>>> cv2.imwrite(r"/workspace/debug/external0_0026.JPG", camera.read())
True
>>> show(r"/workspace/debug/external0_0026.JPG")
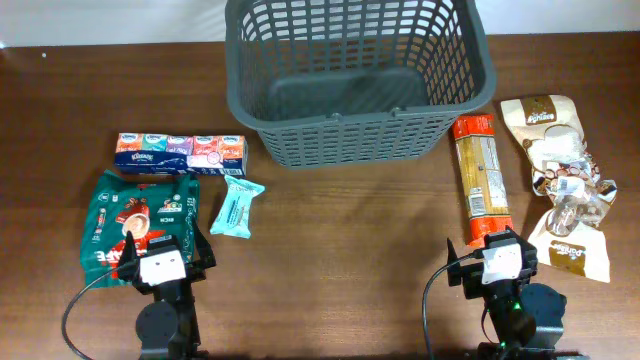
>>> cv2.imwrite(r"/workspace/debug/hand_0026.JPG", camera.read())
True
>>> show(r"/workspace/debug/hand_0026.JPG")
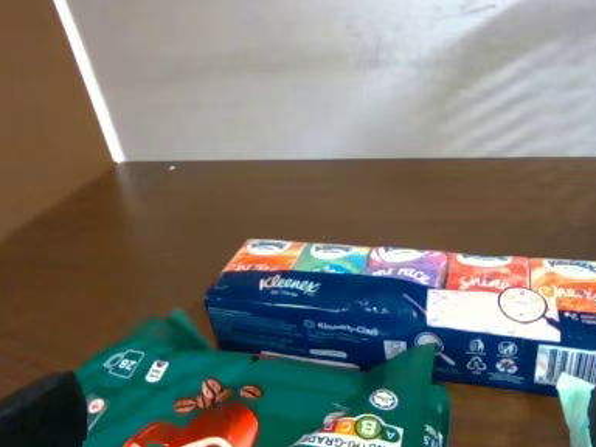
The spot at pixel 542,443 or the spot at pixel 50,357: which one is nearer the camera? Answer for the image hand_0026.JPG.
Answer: the spot at pixel 542,443
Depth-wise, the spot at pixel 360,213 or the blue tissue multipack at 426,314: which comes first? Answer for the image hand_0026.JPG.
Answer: the blue tissue multipack at 426,314
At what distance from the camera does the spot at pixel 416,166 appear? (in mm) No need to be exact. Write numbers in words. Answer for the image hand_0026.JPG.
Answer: five hundred ninety-nine millimetres
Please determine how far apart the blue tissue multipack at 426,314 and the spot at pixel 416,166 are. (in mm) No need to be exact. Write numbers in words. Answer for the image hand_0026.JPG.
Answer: three hundred thirty-five millimetres
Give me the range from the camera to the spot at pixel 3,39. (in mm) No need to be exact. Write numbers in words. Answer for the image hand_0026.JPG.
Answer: six hundred twenty-eight millimetres
